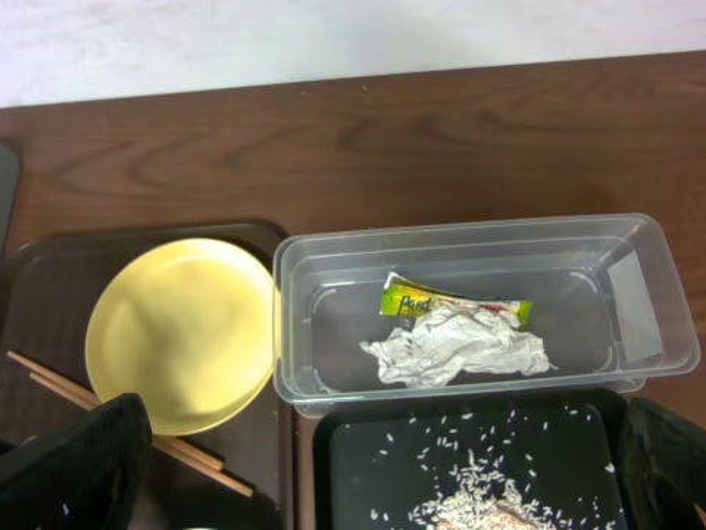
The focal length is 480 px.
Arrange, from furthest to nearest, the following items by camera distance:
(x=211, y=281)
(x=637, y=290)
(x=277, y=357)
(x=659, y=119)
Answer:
(x=659, y=119) > (x=211, y=281) > (x=637, y=290) > (x=277, y=357)

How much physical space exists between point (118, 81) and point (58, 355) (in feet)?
1.033

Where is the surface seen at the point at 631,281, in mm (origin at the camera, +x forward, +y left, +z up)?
(410, -248, -15)

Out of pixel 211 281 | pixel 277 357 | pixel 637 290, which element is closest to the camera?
pixel 277 357

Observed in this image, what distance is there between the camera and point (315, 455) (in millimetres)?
425

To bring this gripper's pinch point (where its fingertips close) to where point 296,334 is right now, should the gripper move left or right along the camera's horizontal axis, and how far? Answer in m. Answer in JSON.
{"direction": "left", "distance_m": 0.052}

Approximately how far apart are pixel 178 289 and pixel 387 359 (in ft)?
0.729

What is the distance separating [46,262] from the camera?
512 mm

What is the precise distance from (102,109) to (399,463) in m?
0.524

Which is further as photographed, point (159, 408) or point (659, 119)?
point (659, 119)

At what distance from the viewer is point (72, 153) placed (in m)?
0.564

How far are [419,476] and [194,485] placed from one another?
19.7cm

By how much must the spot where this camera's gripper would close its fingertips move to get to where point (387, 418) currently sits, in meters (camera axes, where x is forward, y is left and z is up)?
(0.337, -0.027, -0.105)

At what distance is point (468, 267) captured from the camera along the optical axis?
1.486ft

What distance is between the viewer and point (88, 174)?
55.2 centimetres

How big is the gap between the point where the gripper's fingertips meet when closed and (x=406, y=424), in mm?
355

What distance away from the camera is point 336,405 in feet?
1.409

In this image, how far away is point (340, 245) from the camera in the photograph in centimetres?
40.1

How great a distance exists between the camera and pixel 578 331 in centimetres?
44.8

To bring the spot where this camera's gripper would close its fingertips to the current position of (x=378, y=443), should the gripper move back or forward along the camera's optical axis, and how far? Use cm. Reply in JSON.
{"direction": "forward", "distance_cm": 33.1}

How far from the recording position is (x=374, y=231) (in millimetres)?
389

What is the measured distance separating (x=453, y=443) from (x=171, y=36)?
49.9 centimetres

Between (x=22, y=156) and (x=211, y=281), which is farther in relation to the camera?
(x=22, y=156)

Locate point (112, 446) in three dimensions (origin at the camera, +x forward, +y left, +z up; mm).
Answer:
(85, 42, -32)

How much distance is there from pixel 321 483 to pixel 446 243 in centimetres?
23.4

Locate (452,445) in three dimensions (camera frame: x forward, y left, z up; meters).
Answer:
(0.420, -0.089, -0.160)
